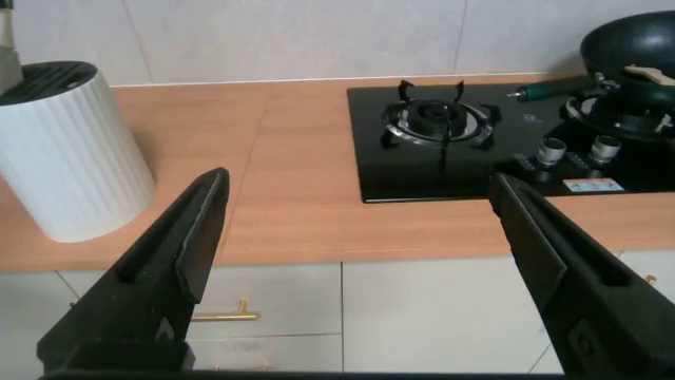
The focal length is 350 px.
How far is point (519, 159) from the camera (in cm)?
57.8
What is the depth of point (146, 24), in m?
0.809
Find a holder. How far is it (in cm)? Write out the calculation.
Pixel: (72, 148)
Edge pixels: (22, 65), (106, 234)
Size in pixels = √((106 - 22)² + (234 - 65)²) = 189 px
True size ≈ 23.2 cm
Distance from the camera = focal length × true size / size in pixels = 350 × 23.2 / 189 = 43.0 cm
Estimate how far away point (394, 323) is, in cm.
56.3
